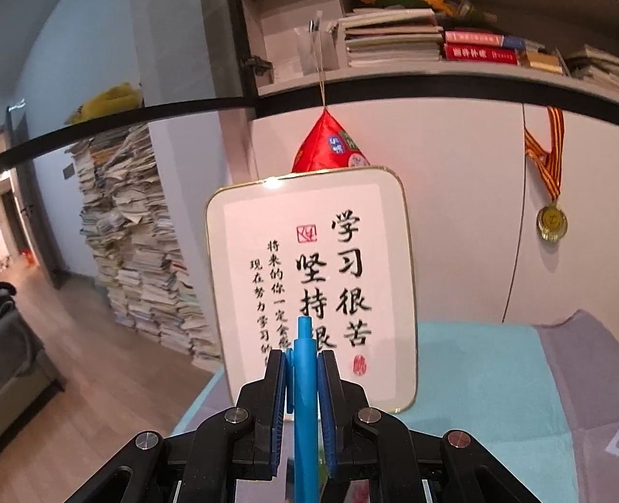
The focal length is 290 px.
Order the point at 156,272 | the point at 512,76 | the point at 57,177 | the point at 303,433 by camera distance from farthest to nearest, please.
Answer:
the point at 57,177 → the point at 156,272 → the point at 512,76 → the point at 303,433

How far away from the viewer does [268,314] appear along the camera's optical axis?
271mm

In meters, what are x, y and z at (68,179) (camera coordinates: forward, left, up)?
(1.632, 1.808, 0.612)

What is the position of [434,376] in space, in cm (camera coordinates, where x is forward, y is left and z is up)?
(29.1, -14.5, -13.8)

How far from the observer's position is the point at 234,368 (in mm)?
273

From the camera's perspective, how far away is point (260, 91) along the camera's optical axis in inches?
21.38

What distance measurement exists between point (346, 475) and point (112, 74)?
0.980 meters

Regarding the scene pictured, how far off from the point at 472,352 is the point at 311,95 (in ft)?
1.666

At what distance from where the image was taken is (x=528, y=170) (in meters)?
0.384

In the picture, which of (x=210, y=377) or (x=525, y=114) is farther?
(x=210, y=377)

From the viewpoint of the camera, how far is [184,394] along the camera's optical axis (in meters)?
0.929

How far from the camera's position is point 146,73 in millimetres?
524

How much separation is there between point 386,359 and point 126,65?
96.0 cm

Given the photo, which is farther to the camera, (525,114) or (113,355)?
(113,355)

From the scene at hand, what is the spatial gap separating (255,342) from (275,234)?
0.106m

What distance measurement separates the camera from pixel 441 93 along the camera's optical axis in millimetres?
414

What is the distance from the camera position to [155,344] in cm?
121.9

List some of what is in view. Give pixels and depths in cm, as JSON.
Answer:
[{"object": "pen", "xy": [305, 410], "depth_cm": 10.6}]
